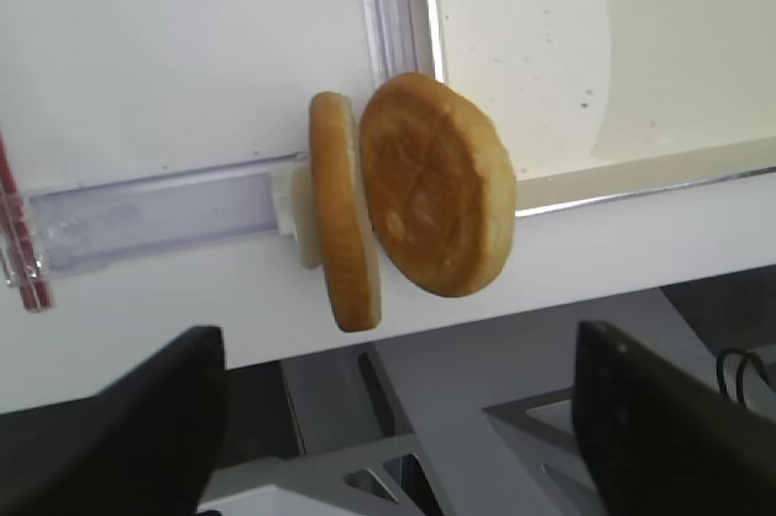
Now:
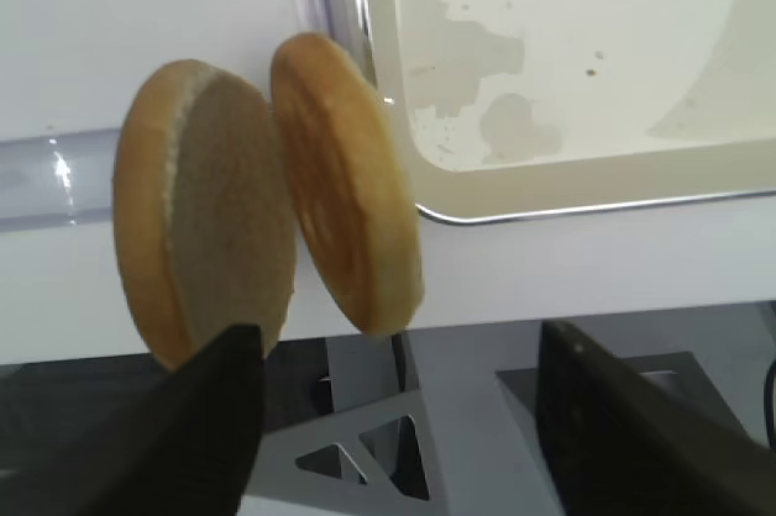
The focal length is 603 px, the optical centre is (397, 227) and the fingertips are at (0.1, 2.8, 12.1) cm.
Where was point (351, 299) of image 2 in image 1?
[449, 263]
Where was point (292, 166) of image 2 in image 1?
[382, 177]
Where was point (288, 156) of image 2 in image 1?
[375, 173]
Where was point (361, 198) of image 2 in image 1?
[480, 168]
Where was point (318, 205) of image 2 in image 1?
[418, 196]
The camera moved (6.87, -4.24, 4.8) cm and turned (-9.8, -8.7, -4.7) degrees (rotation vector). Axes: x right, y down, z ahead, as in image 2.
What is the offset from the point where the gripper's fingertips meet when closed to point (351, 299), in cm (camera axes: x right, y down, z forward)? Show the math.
Match in image 1: (449, 263)
Lens distortion: small
With the camera's turn undone = (449, 263) rotated by (9.8, 8.7, 4.7) degrees = (545, 167)
Disparity in x = 545 − 351 = 194 px
Pixels from centre = 545 − 397 = 148 px
Depth = (focal length × move right − pixels from centre × move ahead) ÷ disparity = (603 × 6.87 − 148 × 4.8) ÷ 194 = (4142.61 − 710.4) ÷ 194 = 3432.21 ÷ 194 = 17.7 cm
Right of the camera = (x − centre x) × depth ÷ focal length = (351 − 397) × 17.7 ÷ 603 = -1.4 cm
Down from the camera = (y − centre y) × depth ÷ focal length = (299 − 227) × 17.7 ÷ 603 = 2.1 cm
Offset = (right, down, depth) − fingertips = (-1.4, 2.1, 17.7) − (0.1, 2.8, 12.1) = (-1.5, -0.7, 5.6) cm
Is that point where the fingertips would close? no
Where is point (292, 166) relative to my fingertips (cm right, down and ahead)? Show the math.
Match in image 1: (382, 177)
Lens distortion: small
With the camera's turn undone = (382, 177) rotated by (9.8, 8.7, 4.7) degrees = (484, 72)
Disparity in x = 484 − 292 = 192 px
Pixels from centre = 484 − 397 = 87 px
Depth = (focal length × move right − pixels from centre × move ahead) ÷ disparity = (603 × 6.87 − 87 × 4.8) ÷ 192 = (4142.61 − 417.6) ÷ 192 = 3725.01 ÷ 192 = 19.4 cm
Right of the camera = (x − centre x) × depth ÷ focal length = (292 − 397) × 19.4 ÷ 603 = -3.4 cm
Down from the camera = (y − centre y) × depth ÷ focal length = (166 − 227) × 19.4 ÷ 603 = -2.0 cm
Offset = (right, down, depth) − fingertips = (-3.4, -2.0, 19.4) − (0.1, 2.8, 12.1) = (-3.5, -4.8, 7.3) cm
Is that point where the fingertips would close? no
